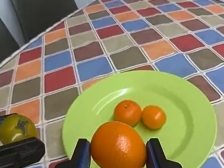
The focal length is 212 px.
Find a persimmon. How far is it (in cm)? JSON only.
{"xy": [127, 112], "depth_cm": 28.6}
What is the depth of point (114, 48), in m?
0.489
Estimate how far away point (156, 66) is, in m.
0.414
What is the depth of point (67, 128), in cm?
29.5
